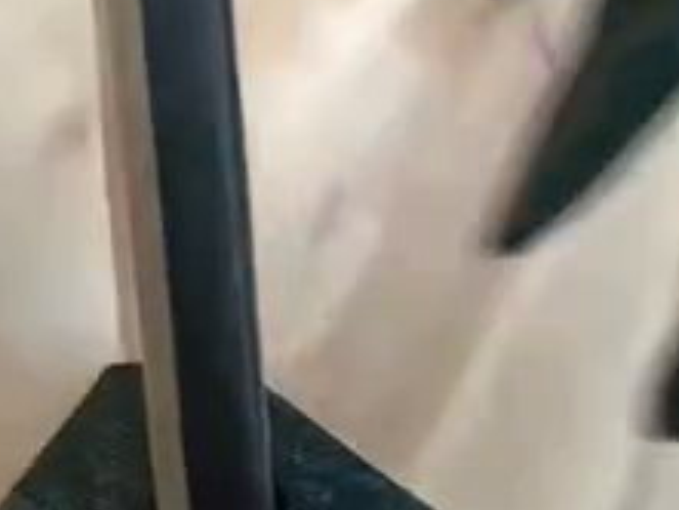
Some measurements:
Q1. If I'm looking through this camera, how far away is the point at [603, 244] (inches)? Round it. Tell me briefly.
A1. The point at [603, 244] is at a depth of 14 in.

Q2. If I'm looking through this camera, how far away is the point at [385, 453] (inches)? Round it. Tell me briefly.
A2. The point at [385, 453] is at a depth of 10 in.

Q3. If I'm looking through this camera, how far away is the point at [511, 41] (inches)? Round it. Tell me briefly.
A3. The point at [511, 41] is at a depth of 15 in.

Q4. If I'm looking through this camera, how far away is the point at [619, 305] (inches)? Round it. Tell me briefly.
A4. The point at [619, 305] is at a depth of 13 in.

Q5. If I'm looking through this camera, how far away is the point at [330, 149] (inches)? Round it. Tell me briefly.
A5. The point at [330, 149] is at a depth of 12 in.

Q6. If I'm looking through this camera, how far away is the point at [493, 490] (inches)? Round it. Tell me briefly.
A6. The point at [493, 490] is at a depth of 10 in.

